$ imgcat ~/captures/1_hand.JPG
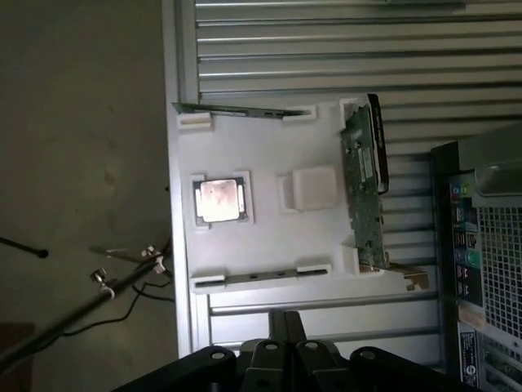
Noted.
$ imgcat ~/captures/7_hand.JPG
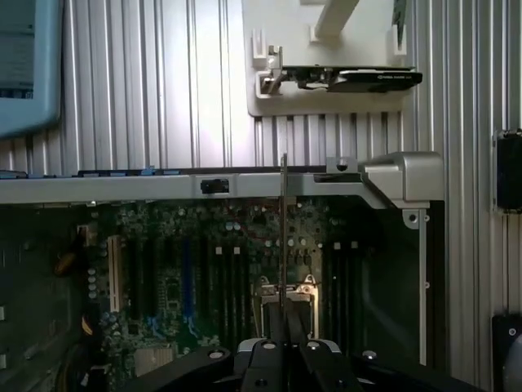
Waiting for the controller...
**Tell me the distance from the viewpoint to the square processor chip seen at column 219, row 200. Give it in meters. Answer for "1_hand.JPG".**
About 0.331 meters from the camera.

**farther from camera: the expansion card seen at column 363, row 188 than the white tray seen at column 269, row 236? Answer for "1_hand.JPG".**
no

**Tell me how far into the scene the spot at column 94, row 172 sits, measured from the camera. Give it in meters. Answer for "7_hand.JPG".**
It's about 0.376 meters away.

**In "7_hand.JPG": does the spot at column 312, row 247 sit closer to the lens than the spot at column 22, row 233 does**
no

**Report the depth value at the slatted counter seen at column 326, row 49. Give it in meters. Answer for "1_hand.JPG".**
That's 0.362 meters.

